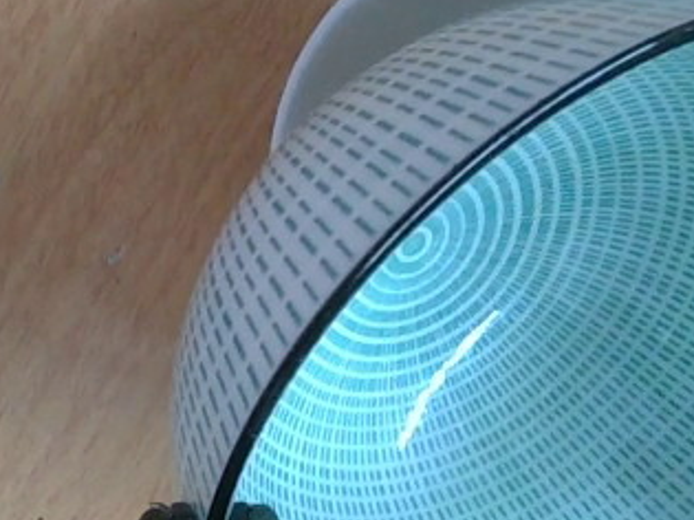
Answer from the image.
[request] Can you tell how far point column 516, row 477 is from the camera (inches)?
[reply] 6.1 inches
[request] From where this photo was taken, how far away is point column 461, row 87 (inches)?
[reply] 3.6 inches
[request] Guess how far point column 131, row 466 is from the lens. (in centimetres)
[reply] 19.0 centimetres
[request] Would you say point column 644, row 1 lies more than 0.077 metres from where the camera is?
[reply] yes
